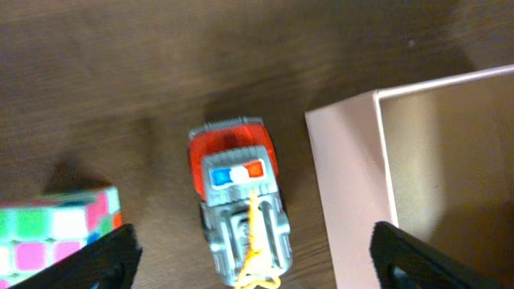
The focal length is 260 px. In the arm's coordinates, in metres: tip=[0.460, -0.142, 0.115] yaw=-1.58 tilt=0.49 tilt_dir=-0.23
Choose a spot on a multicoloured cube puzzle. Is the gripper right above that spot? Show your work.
Multicoloured cube puzzle: pixel (52, 224)
Where the gripper would land: (246, 208)
Error right in the image: about -0.109 m
Error up in the image: about -0.012 m
Image right, in the arm's axes = (cos(yaw), sin(yaw)) = (cos(-1.58), sin(-1.58)) = (-0.009, -1.000)
Image up, in the arm's axes = (-sin(yaw), cos(yaw)) = (1.000, -0.009)
Move = error right * image right + error up * image up = -0.109 * (-0.009, -1.000) + (-0.012) * (1.000, -0.009) = (-0.011, 0.109) m
New position = tip + move = (0.460, -0.142) + (-0.011, 0.109) = (0.449, -0.033) m
Distance to move = sqrt((-0.011)^2 + 0.109^2) = 0.110 m
Lined up (within 0.02 m)? 0.110 >= 0.02, so no
